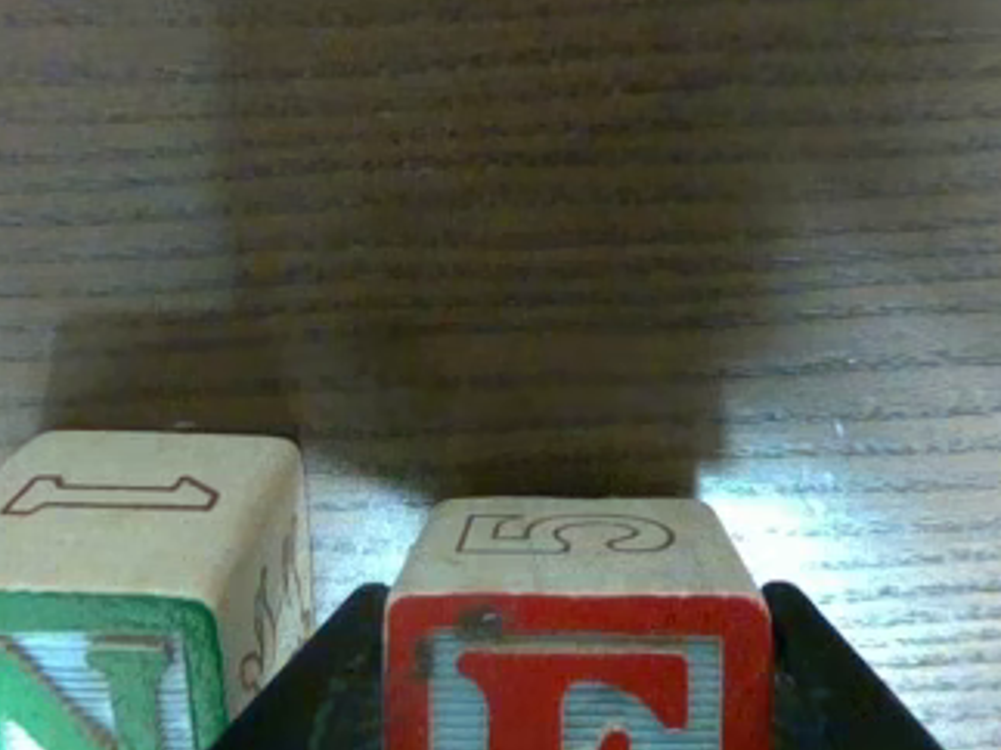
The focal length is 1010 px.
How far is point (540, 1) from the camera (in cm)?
9.7
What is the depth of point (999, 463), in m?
0.11
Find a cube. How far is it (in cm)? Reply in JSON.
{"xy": [574, 608], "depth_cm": 7.7}
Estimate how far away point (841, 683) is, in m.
0.07
